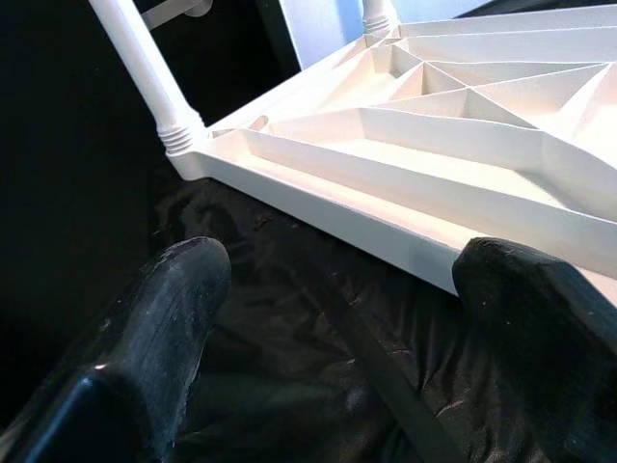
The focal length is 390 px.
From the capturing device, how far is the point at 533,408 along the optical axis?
0.236 ft

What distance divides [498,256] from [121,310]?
7.3 cm

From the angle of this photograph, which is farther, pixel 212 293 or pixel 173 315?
pixel 212 293

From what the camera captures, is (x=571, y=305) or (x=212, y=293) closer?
(x=571, y=305)

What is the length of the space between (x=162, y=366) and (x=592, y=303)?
70 mm

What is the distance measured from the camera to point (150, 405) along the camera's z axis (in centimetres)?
6.1

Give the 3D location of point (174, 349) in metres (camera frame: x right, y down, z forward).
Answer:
(-0.024, 0.020, 0.068)

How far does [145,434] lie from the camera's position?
61 millimetres

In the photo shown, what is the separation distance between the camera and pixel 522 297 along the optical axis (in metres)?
0.074

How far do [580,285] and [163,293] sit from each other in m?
0.071

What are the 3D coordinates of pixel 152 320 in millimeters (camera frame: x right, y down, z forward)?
(-26, 14, 63)

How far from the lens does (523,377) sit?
74 millimetres

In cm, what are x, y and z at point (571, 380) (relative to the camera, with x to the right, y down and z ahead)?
(4.1, 2.3, 6.2)

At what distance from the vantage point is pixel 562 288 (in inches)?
2.60

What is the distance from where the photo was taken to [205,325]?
8.5cm

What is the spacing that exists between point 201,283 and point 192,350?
14 millimetres

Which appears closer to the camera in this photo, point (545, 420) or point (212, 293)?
point (545, 420)

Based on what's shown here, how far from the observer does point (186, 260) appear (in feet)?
0.259

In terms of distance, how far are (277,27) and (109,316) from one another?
89.8 cm

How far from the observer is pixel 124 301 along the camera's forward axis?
6.6 cm

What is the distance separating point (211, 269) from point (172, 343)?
2.5 centimetres
